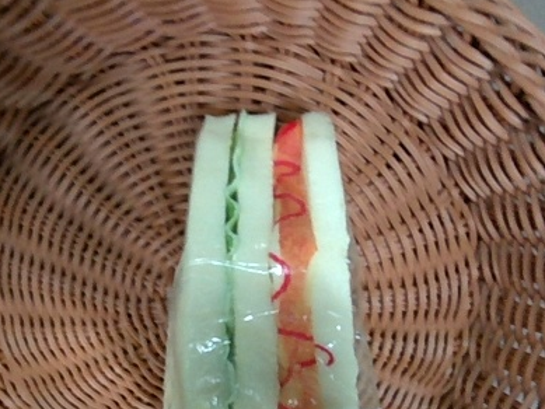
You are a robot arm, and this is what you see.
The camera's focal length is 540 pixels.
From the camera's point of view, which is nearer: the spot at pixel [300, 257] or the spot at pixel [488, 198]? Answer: The spot at pixel [300, 257]
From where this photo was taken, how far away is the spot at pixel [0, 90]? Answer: 0.196 metres
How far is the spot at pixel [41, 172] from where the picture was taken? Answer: 0.218 metres
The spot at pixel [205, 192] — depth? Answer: 0.166 metres
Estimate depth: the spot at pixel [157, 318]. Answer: 0.231 metres
